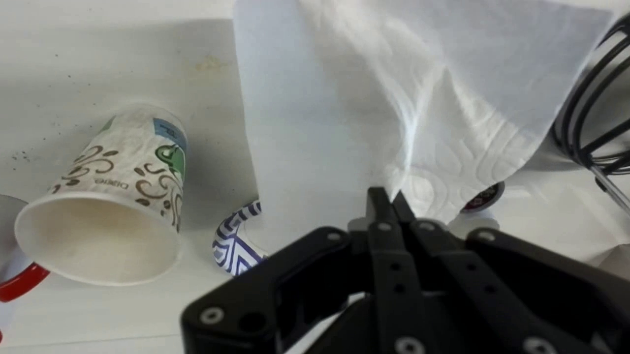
What gripper opening do I need for the paper cup (centimeters)? Round it. Digits only.
=> 9
Tell me which of the patterned dish and the paper cup sits nearer to the lens.
=> paper cup
Estimate the real-world distance between the patterned dish at x=236, y=245 and the paper cup at x=125, y=171. Answer in centimeters. Round it. Digits only.
=> 18
